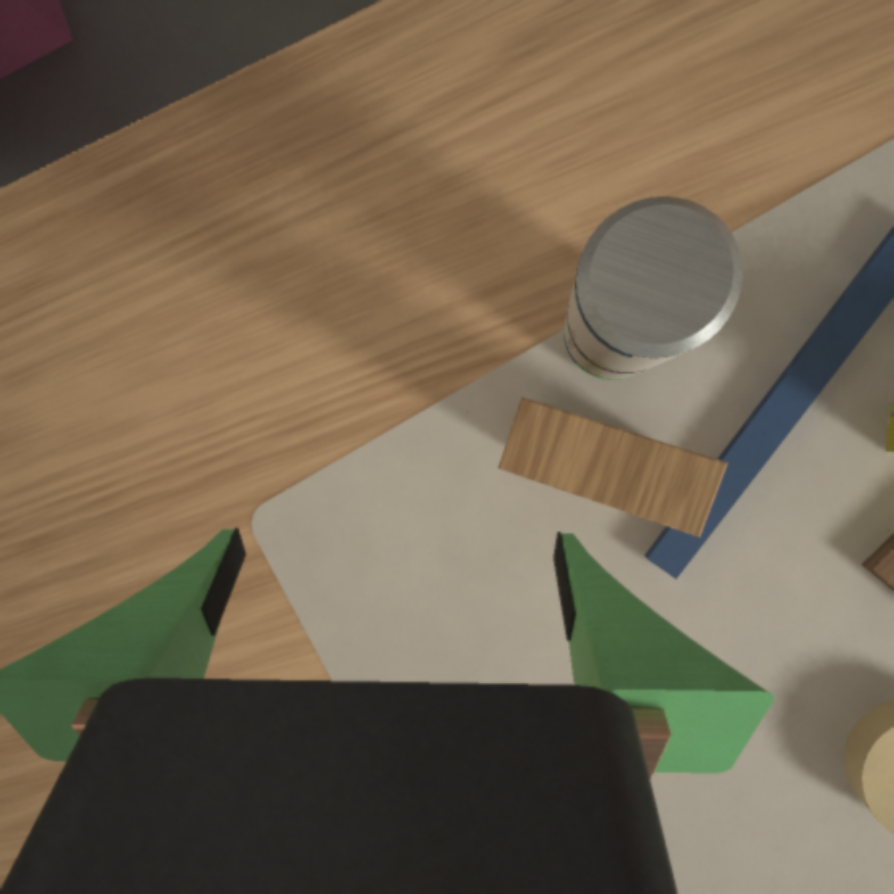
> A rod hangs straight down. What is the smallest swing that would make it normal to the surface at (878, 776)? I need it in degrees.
around 0 deg
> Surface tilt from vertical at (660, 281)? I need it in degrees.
around 90 deg
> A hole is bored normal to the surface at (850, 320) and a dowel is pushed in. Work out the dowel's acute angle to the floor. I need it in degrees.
around 90 deg
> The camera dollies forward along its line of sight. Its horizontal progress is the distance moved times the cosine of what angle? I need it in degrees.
around 80 deg
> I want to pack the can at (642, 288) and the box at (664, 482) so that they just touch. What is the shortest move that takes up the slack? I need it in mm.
around 24 millimetres
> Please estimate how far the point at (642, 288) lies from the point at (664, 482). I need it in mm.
around 70 millimetres
